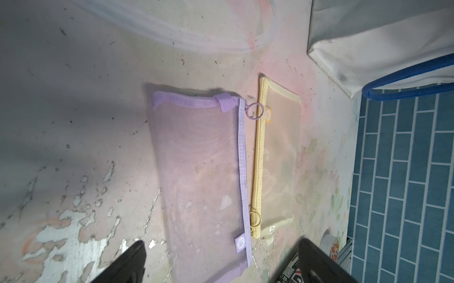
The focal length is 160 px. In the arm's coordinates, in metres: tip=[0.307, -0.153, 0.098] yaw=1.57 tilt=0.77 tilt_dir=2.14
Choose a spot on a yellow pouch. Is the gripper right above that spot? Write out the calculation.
Yellow pouch: pixel (278, 126)
Going straight down, the gripper lands at: (167, 198)
Offset right in the image ≈ 0.188 m
Offset up in the image ≈ 0.075 m
Image right, in the arm's axes = (cos(yaw), sin(yaw)) = (cos(1.57), sin(1.57)) = (0.001, 1.000)
Image up, in the arm's axes = (-sin(yaw), cos(yaw)) = (-1.000, 0.001)
Move = offset right × image right + offset up × image up = 0.188 × (0.001, 1.000) + 0.075 × (-1.000, 0.001) = (-0.075, 0.188) m
Target = tip + move = (0.307, -0.153) + (-0.075, 0.188) = (0.232, 0.035) m
Distance to move = √((-0.075)² + 0.188²) = 0.202 m
Lined up (within 0.02 m)? 0.202 ≥ 0.02, so no
